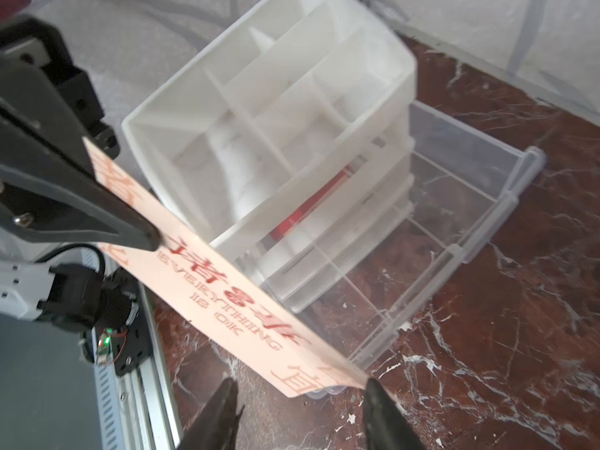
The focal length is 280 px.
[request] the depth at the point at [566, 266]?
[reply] Around 334 millimeters.
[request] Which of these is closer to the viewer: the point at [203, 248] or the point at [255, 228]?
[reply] The point at [203, 248].
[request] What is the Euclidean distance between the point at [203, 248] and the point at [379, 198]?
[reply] Around 271 millimeters.
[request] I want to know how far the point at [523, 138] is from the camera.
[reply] Around 417 millimeters.
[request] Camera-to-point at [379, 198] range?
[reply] Around 344 millimeters.
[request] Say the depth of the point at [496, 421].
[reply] Around 297 millimeters.
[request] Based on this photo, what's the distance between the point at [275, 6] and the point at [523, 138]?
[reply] Around 386 millimeters.
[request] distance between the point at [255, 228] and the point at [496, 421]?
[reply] Around 319 millimeters.
